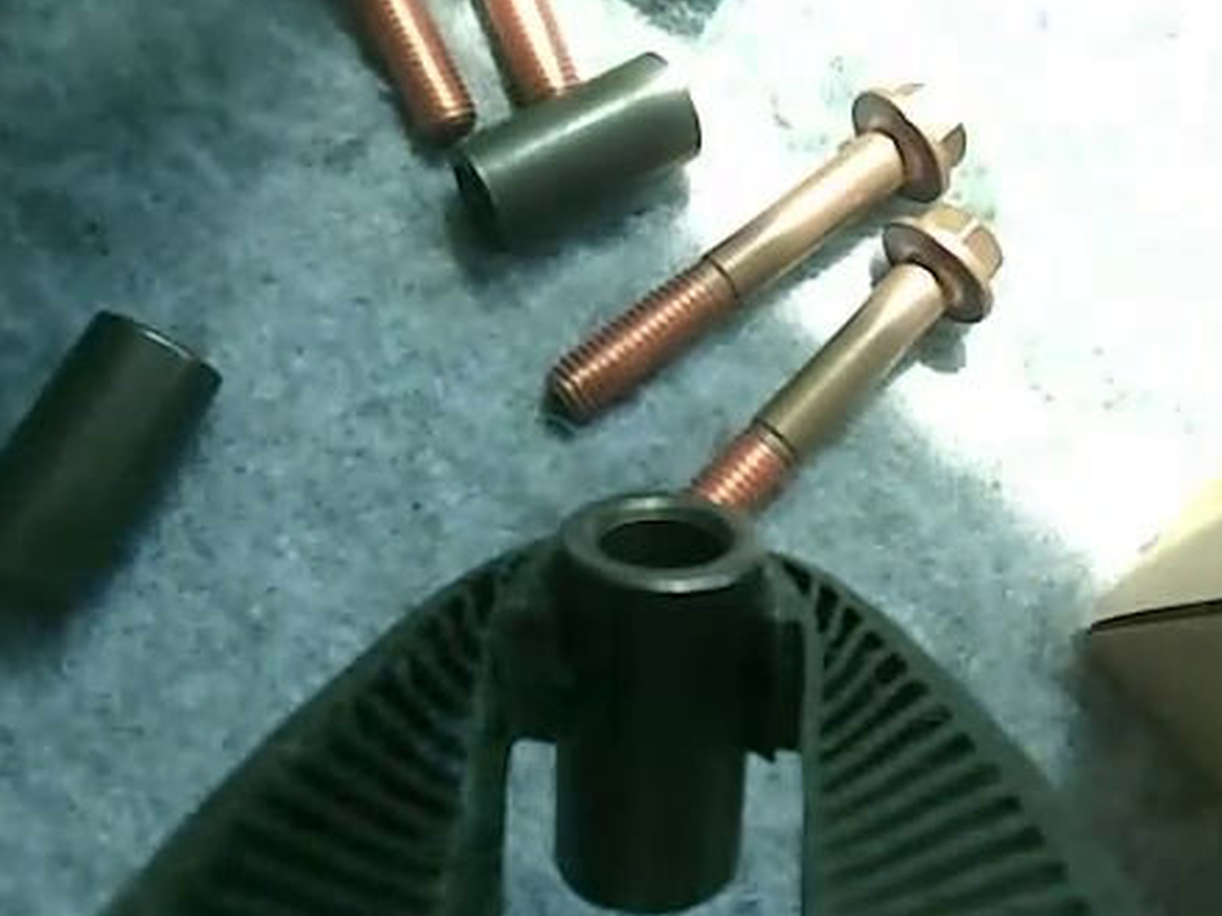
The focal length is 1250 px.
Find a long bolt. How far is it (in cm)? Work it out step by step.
Position in the image: (908, 143)
Edges: (589, 420), (941, 108)
Apparent size = sqrt((941 - 589)^2 + (420 - 108)^2) = 470 px
Real size: about 7.1 cm
Depth = focal length * real size / apparent size = 1250 * 7.1 / 470 = 18.9 cm
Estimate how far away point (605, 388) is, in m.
0.179
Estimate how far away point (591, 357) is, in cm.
17.9
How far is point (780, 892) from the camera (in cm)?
16.9
